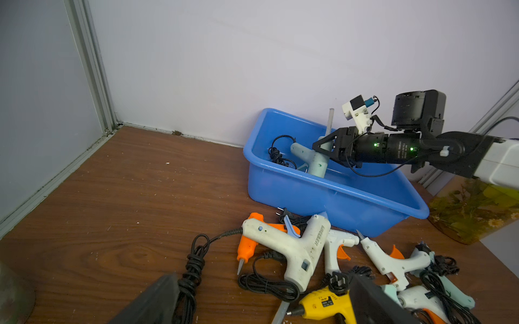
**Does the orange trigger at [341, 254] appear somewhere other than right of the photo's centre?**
no

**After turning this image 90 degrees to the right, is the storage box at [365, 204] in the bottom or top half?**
bottom

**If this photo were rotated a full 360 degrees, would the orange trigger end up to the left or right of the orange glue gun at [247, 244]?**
right

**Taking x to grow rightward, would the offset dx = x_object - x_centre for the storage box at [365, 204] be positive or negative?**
positive

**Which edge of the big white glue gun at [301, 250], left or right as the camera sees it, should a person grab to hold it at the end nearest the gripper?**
left

